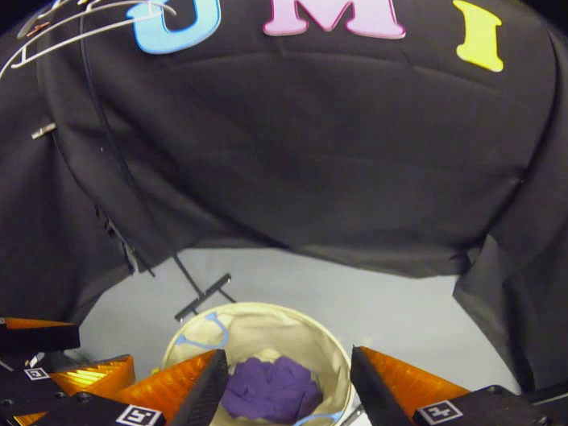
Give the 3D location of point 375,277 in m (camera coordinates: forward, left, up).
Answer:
(1.136, -0.438, -0.338)

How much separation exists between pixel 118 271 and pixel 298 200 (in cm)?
104.6

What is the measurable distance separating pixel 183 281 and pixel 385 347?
0.989 metres

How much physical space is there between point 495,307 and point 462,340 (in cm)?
24.9

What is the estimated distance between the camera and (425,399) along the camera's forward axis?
67 mm

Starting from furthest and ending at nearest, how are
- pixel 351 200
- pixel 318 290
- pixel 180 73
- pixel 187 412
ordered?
pixel 318 290 > pixel 351 200 > pixel 180 73 > pixel 187 412

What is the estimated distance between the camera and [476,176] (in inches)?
27.47

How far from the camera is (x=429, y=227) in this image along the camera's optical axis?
3.039ft

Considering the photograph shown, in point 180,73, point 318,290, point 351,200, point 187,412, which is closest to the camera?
point 187,412

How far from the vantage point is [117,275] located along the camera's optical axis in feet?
3.732

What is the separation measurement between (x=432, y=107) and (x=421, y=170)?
24.4cm

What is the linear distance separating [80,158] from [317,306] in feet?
4.073

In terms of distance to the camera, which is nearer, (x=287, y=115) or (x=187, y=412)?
(x=187, y=412)

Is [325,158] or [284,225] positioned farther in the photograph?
[284,225]

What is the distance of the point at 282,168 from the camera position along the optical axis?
0.819 metres

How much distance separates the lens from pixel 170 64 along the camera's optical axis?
58.0cm

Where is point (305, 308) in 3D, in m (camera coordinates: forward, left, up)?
(1.012, -0.092, -0.453)

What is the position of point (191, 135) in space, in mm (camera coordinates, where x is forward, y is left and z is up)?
(760, 293, 288)

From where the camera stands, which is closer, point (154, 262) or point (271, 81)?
point (271, 81)

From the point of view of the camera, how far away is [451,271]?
111.4 cm

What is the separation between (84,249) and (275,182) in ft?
3.194

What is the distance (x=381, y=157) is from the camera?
73.1cm

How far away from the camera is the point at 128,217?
3.419 ft
